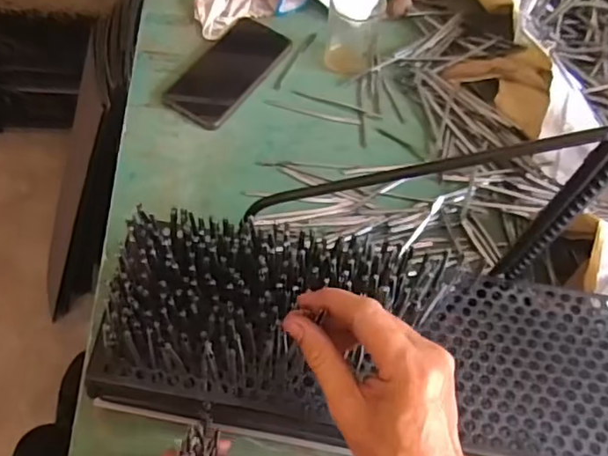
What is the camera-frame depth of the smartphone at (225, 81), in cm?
64.1
